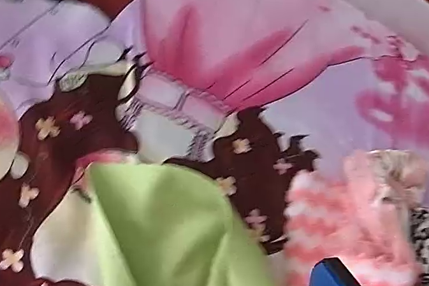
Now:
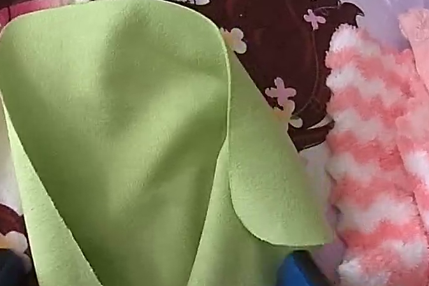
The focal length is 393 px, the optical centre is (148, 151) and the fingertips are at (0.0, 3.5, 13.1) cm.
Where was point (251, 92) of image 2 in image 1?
[235, 221]
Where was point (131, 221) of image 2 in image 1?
out of view
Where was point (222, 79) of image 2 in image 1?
[218, 214]
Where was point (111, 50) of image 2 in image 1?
[152, 195]
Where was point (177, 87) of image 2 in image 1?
[191, 218]
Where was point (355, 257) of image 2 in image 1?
out of view
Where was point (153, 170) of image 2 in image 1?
[177, 266]
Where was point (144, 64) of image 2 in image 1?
[172, 204]
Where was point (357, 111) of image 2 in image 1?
[304, 230]
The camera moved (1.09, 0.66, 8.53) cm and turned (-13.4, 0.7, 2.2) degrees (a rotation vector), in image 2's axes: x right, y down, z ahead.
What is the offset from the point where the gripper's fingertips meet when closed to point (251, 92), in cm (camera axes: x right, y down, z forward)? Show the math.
Match in image 1: (235, 221)
Lens distortion: too large to triangulate
Depth ≈ 11.2 cm
Right of the camera = (x - centre x) × depth / focal length = (251 - 148) × 11.2 / 393 = 2.9 cm
Down from the camera = (y - centre y) × depth / focal length = (92 - 151) × 11.2 / 393 = -1.7 cm
From the fingertips = (right, down, depth) - fingertips = (2.9, -1.7, 11.2) - (0.0, 3.5, 13.1) = (2.9, -5.2, -1.9) cm
Between the fingers? no
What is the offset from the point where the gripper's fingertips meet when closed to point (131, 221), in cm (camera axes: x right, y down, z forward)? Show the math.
Match in image 1: out of view, so can't triangulate
Depth ≈ 11.5 cm
Right of the camera = (x - centre x) × depth / focal length = (131 - 148) × 11.5 / 393 = -0.5 cm
Down from the camera = (y - centre y) × depth / focal length = (221 - 151) × 11.5 / 393 = 2.0 cm
From the fingertips = (right, down, depth) - fingertips = (-0.5, 2.0, 11.5) - (0.0, 3.5, 13.1) = (-0.5, -1.5, -1.6) cm
Between the fingers? maybe
